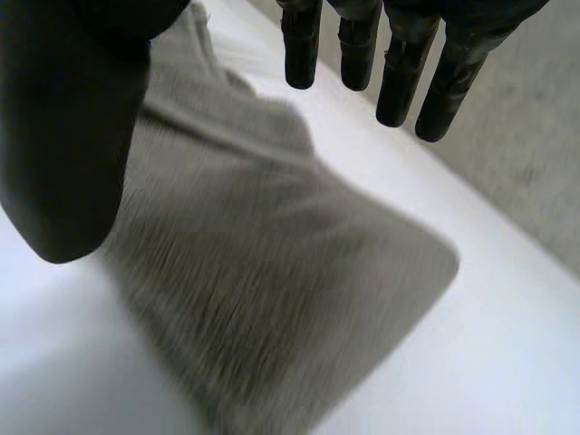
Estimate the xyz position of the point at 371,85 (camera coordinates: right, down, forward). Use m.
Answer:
(0.163, -0.249, 0.687)

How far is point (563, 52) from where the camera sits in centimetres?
51.1

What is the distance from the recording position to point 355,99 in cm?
65.3

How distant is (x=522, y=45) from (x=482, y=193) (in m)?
0.233

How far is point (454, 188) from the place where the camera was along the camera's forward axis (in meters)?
0.568

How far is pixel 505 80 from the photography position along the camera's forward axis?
0.560 meters

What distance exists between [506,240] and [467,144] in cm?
18.5

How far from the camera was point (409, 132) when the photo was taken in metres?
0.658

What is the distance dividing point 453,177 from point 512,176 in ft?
0.290

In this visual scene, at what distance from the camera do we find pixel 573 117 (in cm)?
51.8

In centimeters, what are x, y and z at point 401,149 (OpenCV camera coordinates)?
(18.3, -10.3, 56.8)

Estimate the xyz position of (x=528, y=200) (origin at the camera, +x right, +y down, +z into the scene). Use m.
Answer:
(0.389, -0.022, 0.569)

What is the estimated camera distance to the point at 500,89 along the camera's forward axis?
0.566m

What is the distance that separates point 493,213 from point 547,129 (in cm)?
14.7

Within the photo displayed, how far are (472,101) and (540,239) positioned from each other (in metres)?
0.250

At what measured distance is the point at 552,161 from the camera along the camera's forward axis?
0.542 m

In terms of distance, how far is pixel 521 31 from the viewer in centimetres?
53.5

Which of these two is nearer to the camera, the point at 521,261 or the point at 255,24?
the point at 521,261

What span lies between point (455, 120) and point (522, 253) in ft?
0.813
